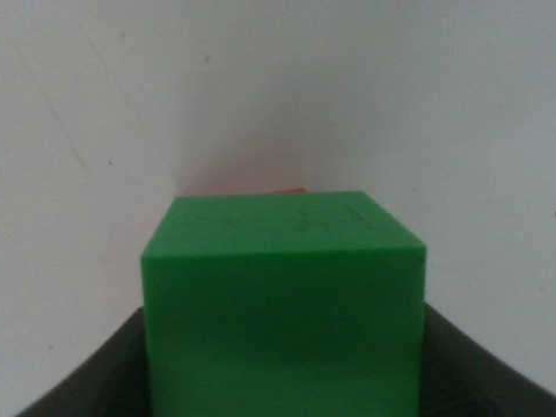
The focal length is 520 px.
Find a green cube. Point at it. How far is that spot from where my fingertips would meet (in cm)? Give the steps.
Where the fingertips would meet: pixel (286, 337), depth: about 11.9 cm
Green cube: pixel (283, 273), depth: about 10.0 cm
Forward = object depth - fingertip depth = 10.0 - 11.9 = -1.9 cm
Right of the fingertips: about -0.1 cm
Down from the fingertips: about -1.7 cm
Total distance = sqrt(forward^2 + right^2 + down^2) = sqrt((-1.9)^2 + (-0.1)^2 + (-1.7)^2) = 2.6 cm
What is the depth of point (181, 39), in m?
0.182
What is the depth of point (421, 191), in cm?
19.6
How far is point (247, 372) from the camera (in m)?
0.100
